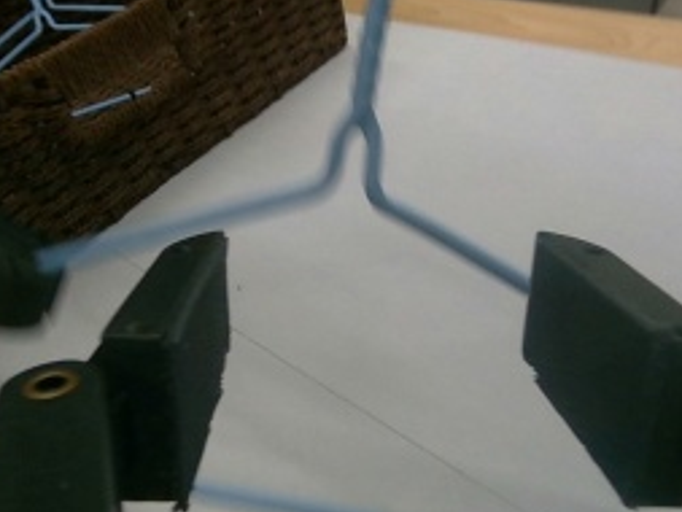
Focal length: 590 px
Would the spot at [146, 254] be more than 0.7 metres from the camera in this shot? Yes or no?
No

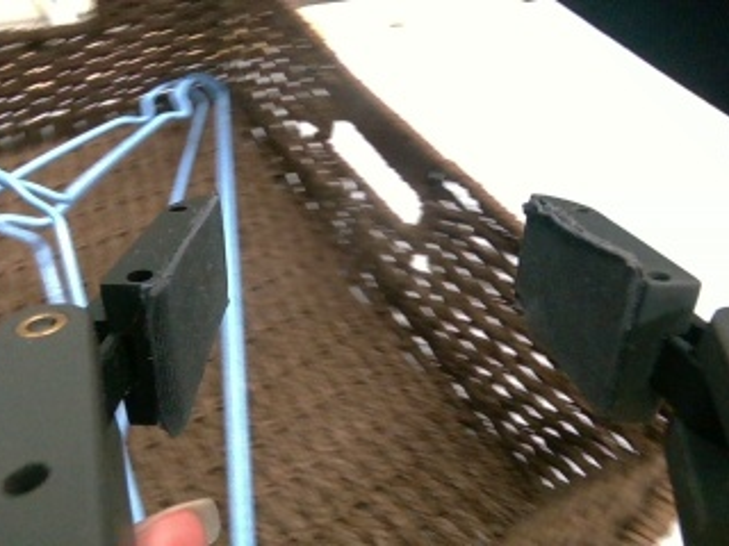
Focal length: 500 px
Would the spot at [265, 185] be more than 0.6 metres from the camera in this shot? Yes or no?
No

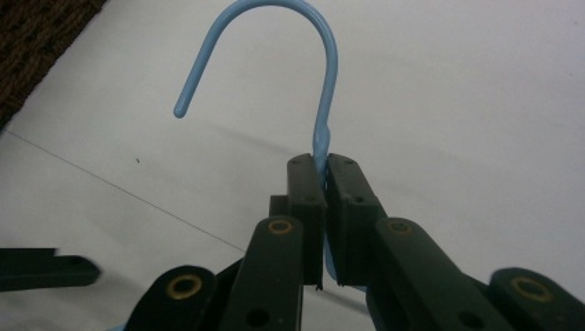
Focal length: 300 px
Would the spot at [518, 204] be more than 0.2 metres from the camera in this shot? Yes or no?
No

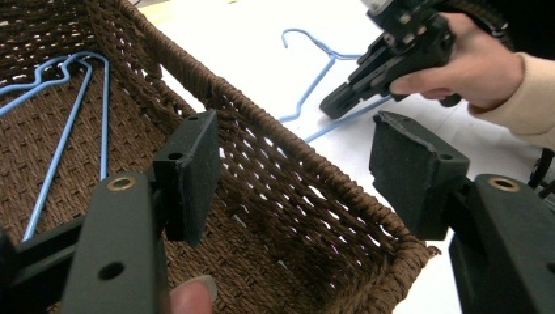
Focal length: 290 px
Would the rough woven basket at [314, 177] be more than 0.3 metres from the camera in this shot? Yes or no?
No

